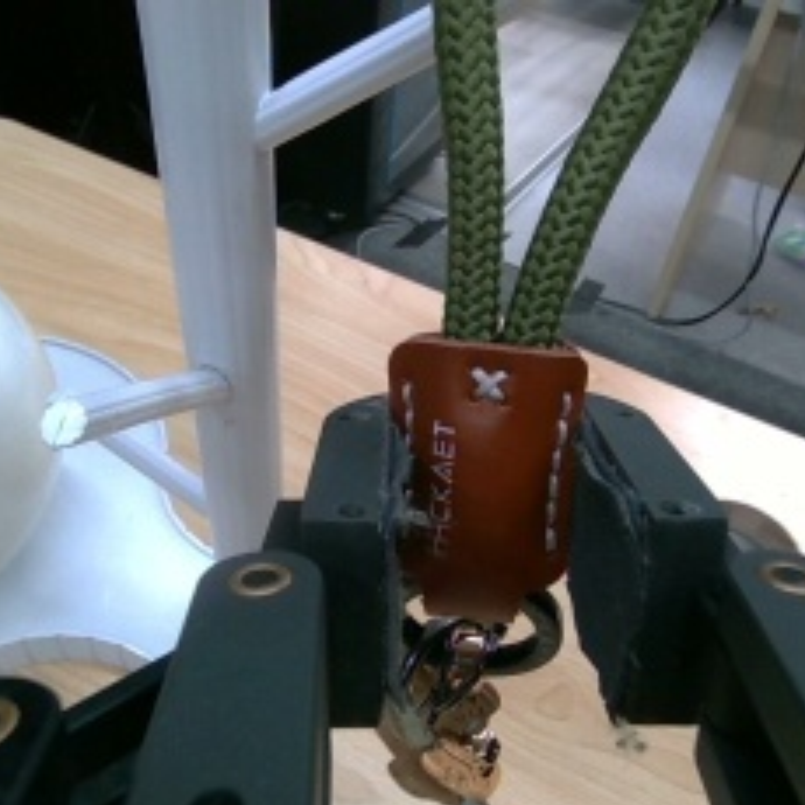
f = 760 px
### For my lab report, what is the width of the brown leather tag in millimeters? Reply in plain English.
It's about 19 mm across.

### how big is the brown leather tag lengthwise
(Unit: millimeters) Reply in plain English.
Roughly 35 mm.

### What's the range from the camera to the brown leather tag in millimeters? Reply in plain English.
That's 91 mm.

